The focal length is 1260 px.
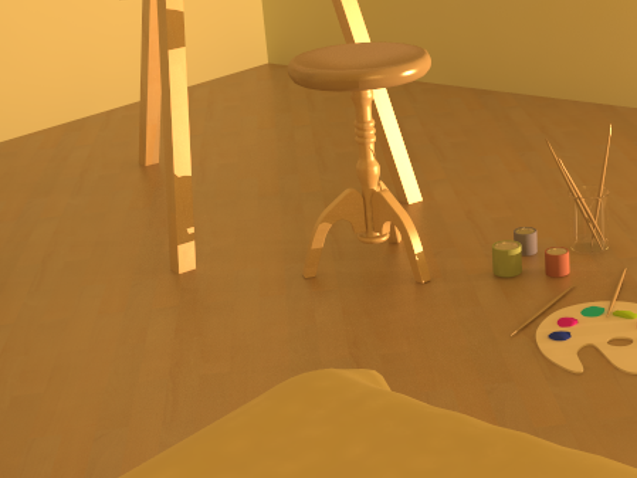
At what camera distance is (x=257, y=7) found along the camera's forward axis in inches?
220

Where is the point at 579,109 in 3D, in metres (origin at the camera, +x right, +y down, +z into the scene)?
(0.95, -0.47, 4.51)

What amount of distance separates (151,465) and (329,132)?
304 centimetres

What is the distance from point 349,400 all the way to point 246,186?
2.39 metres

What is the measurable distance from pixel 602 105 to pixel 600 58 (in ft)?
0.56

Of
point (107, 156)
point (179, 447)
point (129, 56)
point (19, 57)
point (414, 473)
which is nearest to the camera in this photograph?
point (414, 473)

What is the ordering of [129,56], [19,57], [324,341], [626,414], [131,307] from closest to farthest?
[626,414] → [324,341] → [131,307] → [19,57] → [129,56]

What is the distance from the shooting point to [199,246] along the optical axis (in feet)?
11.5

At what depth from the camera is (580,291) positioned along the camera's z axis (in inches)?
117

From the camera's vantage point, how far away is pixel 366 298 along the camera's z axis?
10.0 feet

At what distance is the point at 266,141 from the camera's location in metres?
4.47

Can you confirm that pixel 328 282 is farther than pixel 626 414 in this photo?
Yes

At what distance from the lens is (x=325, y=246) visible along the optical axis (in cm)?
342

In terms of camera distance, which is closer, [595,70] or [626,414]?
[626,414]

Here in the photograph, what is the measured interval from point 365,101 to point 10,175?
1694 mm

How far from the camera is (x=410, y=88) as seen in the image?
502cm

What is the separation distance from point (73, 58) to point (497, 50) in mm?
1623

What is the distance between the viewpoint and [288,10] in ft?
18.1

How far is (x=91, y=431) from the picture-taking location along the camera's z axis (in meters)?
2.56

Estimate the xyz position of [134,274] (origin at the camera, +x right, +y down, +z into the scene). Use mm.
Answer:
(-476, 92, 3354)

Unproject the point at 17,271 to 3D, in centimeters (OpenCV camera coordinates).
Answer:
(-79, 9, 345)

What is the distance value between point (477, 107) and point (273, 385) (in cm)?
226
